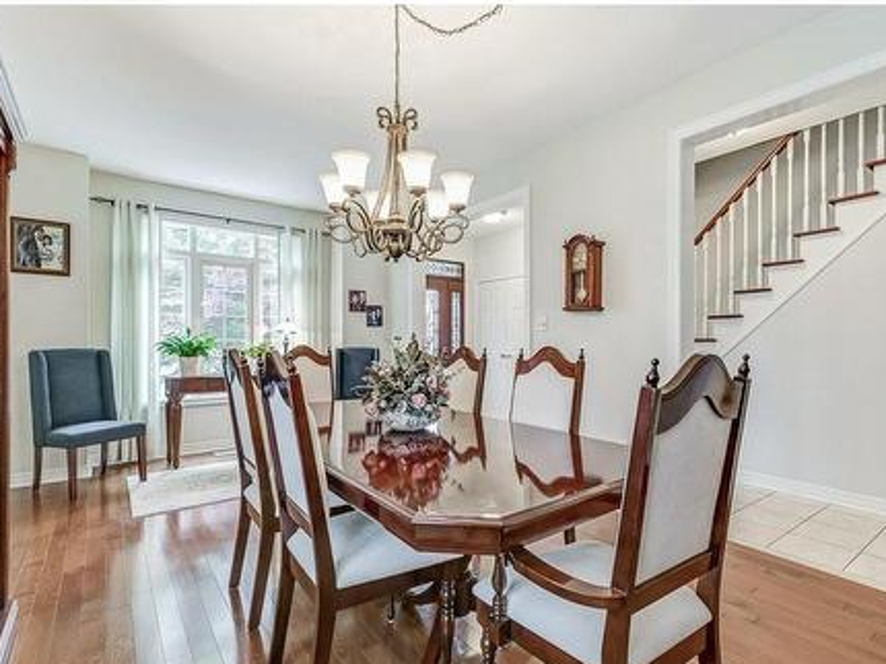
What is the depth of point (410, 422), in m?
1.954
